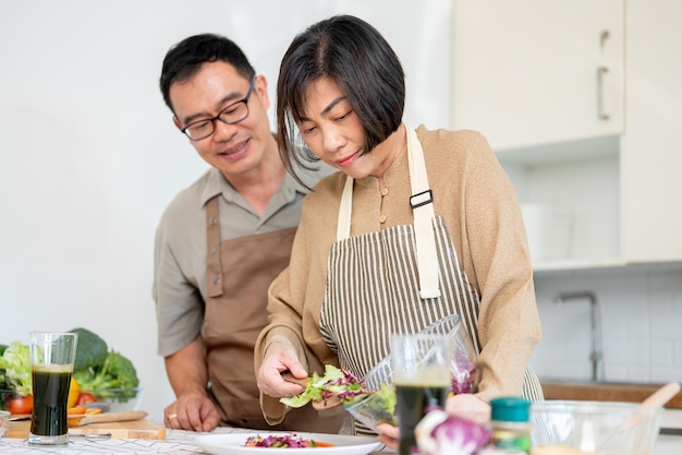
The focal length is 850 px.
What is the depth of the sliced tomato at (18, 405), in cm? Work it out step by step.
Edges: (7, 404), (33, 404)
Physical size: about 5.5 cm
Size in pixels = 33 - 7 = 26 px
Distance from the camera = focal length * physical size / size in pixels = 850 * 5.5 / 26 = 179.8 cm
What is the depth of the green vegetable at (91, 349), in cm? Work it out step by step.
Edges: (81, 327), (81, 370)
Physical size: about 10.2 cm
Size in pixels = 370 - 327 = 43 px
Distance from the camera = focal length * physical size / size in pixels = 850 * 10.2 / 43 = 201.6 cm
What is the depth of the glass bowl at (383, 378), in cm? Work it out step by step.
Edges: (346, 408), (476, 353)
Physical size: about 17.4 cm
Size in pixels = sqrt((476 - 346)^2 + (408 - 353)^2) = 141 px
Distance from the camera = focal length * physical size / size in pixels = 850 * 17.4 / 141 = 104.9 cm
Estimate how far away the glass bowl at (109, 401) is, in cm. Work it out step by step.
Edges: (85, 402), (142, 400)
Physical size: about 13.6 cm
Size in pixels = sqrt((142 - 85)^2 + (402 - 400)^2) = 57 px
Distance from the camera = focal length * physical size / size in pixels = 850 * 13.6 / 57 = 202.8 cm
